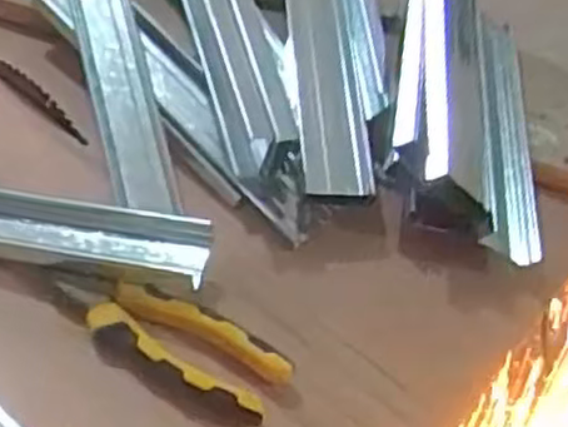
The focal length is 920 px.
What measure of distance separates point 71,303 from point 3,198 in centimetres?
9.7

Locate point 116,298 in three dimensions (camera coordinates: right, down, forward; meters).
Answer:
(-0.112, 0.057, 0.614)

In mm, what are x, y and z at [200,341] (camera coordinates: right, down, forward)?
(-55, 84, 608)

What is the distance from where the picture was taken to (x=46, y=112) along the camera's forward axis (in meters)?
0.718

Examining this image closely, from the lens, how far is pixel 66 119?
717 mm

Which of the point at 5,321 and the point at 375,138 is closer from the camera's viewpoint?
the point at 5,321

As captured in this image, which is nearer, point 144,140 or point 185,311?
point 185,311

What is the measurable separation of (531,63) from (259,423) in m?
0.422

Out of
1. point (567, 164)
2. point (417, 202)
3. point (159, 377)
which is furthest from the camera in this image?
point (567, 164)

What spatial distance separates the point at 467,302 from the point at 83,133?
1.041 feet

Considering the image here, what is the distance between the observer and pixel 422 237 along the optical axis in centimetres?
68.1

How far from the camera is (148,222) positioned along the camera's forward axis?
25.01 inches

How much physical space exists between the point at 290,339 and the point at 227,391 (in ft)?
0.231

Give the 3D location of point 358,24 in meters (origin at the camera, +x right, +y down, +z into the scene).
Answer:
(0.062, -0.158, 0.770)

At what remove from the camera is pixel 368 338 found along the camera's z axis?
64.2 centimetres

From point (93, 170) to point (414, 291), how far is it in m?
0.255

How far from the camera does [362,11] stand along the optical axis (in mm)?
781

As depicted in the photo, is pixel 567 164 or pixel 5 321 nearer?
pixel 5 321

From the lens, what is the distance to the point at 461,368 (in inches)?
24.81

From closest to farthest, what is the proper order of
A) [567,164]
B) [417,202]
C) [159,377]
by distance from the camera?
[159,377], [417,202], [567,164]

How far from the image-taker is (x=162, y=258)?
627 mm

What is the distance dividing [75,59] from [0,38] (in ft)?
0.231

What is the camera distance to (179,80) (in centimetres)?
73.2
